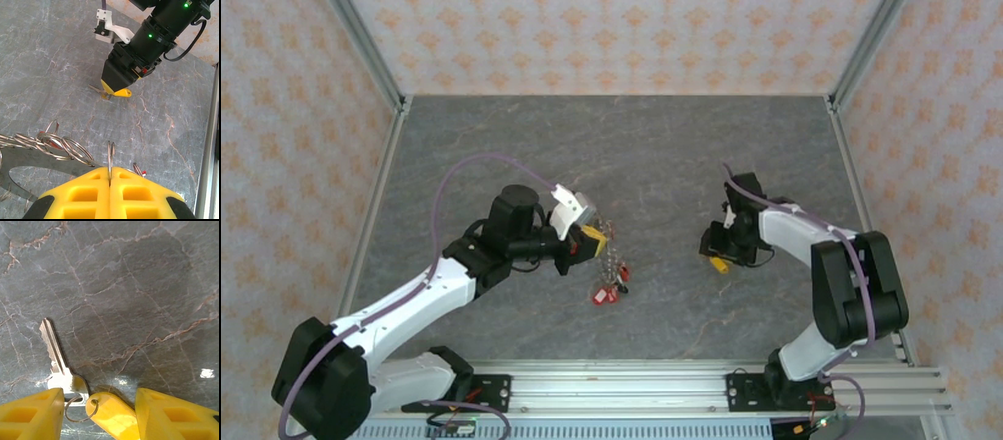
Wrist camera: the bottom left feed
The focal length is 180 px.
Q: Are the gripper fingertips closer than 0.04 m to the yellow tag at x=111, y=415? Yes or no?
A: Yes.
